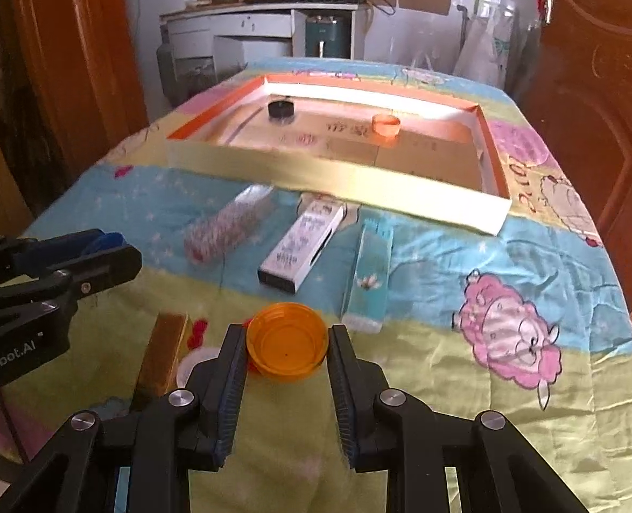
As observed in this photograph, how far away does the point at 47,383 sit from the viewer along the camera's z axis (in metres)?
0.14

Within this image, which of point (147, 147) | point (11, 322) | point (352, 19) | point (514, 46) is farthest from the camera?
point (352, 19)

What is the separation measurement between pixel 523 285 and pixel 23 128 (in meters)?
0.47

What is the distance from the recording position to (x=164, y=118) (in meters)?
0.39

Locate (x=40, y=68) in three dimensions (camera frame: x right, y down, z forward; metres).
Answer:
(-0.275, -0.191, 0.207)

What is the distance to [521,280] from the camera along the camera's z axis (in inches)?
7.84

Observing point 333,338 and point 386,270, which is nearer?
point 333,338

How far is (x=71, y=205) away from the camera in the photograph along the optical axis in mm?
253

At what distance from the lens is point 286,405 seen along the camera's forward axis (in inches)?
5.70

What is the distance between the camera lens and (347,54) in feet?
5.20

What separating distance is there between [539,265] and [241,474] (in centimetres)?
23.5

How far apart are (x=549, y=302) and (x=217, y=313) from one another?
8.58 inches

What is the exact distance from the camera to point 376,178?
234 mm

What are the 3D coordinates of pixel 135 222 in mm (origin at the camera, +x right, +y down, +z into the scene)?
(-143, -26, 235)

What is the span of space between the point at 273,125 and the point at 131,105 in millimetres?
196

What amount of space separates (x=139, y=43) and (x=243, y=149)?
2.91 meters

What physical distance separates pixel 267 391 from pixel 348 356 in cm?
6.7

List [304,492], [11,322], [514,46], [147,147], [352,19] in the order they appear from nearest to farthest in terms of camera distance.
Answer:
[11,322]
[304,492]
[147,147]
[514,46]
[352,19]

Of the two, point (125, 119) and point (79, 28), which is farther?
point (125, 119)

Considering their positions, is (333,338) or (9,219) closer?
(333,338)

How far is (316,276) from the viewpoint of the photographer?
0.20 metres

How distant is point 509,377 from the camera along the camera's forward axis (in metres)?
0.15

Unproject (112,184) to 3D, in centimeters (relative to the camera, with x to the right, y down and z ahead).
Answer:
(-19.8, -7.1, 27.6)
